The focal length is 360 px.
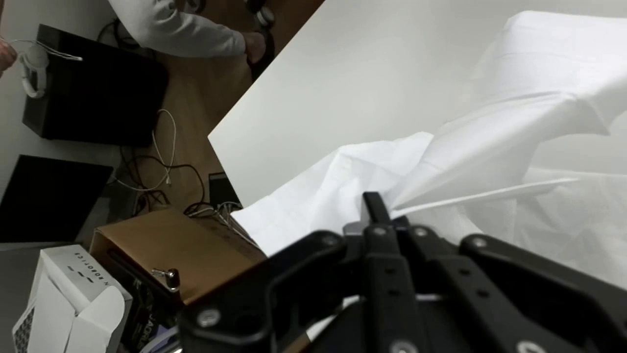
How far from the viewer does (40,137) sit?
1506mm

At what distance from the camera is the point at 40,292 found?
40.57 inches

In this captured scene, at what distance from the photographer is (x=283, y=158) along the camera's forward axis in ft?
1.488

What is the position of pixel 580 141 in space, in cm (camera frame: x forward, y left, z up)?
(29.2, -21.6, 3.0)

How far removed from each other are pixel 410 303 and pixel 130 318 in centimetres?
114.2

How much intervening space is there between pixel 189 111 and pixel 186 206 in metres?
0.427

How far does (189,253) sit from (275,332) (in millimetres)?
1087

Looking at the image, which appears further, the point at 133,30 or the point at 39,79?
the point at 39,79

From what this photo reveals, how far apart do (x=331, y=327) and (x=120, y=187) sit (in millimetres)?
2031

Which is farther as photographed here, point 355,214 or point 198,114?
point 198,114

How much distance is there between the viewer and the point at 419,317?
78 millimetres

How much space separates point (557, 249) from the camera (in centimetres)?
30.0

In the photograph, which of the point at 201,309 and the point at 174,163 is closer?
the point at 201,309

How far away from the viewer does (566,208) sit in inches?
11.68

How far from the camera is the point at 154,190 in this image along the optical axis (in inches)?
68.55

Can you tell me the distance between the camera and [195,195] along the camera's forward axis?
156.6cm

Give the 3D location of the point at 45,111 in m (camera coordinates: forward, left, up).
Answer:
(1.385, 1.036, 0.260)
